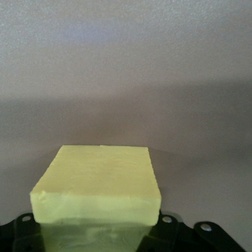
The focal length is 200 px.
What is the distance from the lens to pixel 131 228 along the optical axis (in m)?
0.105

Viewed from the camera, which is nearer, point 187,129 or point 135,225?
point 135,225

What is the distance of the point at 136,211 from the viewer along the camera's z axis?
10.1cm

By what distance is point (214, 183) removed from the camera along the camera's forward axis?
161 mm

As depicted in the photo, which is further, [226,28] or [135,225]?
[226,28]

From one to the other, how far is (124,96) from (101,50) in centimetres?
3.3

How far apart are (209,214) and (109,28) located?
16.2cm

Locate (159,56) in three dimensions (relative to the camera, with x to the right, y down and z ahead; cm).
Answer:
(2.1, -4.4, 13.0)

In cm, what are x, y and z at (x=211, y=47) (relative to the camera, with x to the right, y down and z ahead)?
(5.3, -4.9, 13.0)

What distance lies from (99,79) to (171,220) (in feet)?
0.313

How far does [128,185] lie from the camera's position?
10.6 cm

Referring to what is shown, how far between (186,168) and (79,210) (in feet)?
0.293

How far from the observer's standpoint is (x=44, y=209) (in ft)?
0.325

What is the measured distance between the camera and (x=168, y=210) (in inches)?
6.61

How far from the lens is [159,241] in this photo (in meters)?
0.088

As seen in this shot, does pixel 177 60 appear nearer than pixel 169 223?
No

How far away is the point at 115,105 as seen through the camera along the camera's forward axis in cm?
13.9
